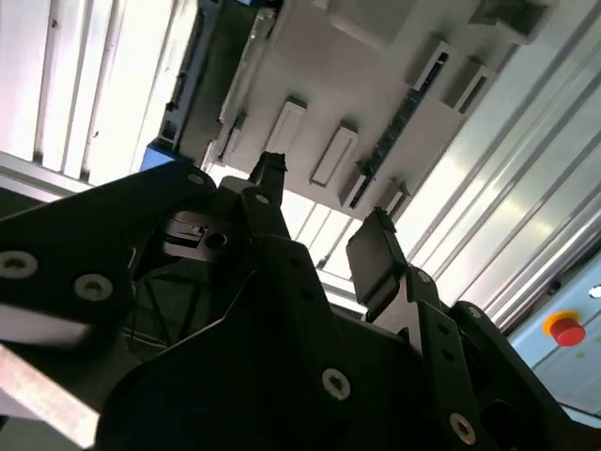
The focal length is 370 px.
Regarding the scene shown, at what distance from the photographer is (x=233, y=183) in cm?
12.1

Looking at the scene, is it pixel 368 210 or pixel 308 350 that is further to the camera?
pixel 368 210

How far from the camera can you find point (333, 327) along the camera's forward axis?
0.075m

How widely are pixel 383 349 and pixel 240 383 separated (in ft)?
0.120

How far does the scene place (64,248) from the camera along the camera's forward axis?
6.6 cm

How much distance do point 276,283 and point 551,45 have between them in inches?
12.72

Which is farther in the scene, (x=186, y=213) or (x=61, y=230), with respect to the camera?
(x=186, y=213)

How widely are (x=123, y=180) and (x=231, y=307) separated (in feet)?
0.133

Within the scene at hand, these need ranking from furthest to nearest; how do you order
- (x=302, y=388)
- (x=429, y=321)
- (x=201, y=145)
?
1. (x=201, y=145)
2. (x=429, y=321)
3. (x=302, y=388)

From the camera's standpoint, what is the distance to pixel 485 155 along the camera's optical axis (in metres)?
0.330

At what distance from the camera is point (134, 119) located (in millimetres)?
308

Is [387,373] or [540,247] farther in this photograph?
[540,247]

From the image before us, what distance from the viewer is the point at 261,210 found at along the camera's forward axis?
106 millimetres

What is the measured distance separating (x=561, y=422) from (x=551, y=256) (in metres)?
0.364

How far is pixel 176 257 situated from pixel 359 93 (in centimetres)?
23.5

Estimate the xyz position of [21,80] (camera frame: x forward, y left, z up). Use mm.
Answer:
(290, 218, 113)

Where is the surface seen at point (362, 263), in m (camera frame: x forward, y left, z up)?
(0.144, -0.025, -0.015)

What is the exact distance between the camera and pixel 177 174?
102mm

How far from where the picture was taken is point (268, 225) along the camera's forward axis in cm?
10.0

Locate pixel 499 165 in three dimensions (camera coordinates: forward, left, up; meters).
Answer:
(0.335, -0.181, 0.052)

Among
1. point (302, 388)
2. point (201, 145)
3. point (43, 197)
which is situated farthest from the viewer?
point (43, 197)

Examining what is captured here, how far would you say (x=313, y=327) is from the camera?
0.072 meters

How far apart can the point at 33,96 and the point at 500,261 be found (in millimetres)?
458
